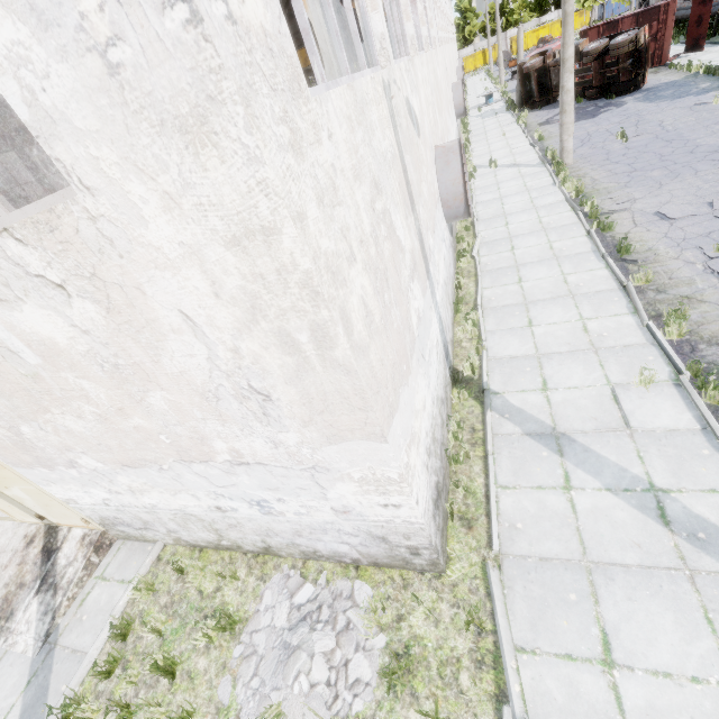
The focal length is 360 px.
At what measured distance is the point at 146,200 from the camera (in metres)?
2.12

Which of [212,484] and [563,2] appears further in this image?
[563,2]

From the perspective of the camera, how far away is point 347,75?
3746 millimetres

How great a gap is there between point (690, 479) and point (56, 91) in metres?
7.26

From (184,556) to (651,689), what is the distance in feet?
21.7

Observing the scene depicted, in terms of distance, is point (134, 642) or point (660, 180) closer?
point (134, 642)

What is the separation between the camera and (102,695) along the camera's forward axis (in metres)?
5.07

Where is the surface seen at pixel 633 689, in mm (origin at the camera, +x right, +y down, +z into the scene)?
(2703, 3259, 3553)

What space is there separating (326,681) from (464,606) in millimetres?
1904

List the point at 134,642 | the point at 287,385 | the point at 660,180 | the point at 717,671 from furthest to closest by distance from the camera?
the point at 660,180
the point at 134,642
the point at 717,671
the point at 287,385

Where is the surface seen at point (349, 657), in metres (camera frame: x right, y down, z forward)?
(-0.12, 3.71, 4.48)

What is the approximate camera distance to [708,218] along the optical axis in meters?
9.04

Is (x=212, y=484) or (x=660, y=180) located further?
(x=660, y=180)

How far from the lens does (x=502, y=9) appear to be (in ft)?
227

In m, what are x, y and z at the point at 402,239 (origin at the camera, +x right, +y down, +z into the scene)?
(0.56, -1.54, 4.62)

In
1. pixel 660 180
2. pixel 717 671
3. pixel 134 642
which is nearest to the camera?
pixel 717 671

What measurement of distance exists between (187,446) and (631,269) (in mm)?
9981

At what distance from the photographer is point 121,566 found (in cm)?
667

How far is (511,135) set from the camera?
21750 mm

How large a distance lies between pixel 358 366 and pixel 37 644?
7.81 meters

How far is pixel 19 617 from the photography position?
643cm

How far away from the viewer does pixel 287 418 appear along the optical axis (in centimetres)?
327

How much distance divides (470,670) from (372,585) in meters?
1.49
